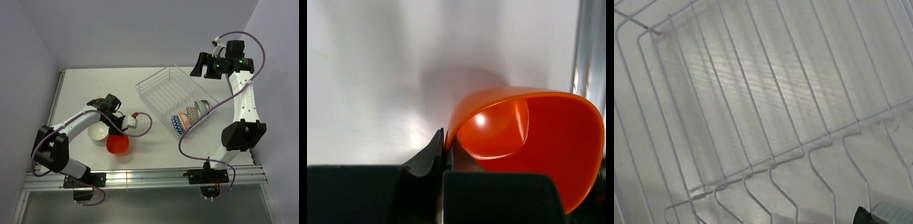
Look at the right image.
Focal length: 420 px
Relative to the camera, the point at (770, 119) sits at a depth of 45.1 cm.
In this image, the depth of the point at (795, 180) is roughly 43.7 cm.
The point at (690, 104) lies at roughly 49.2 cm from the camera.
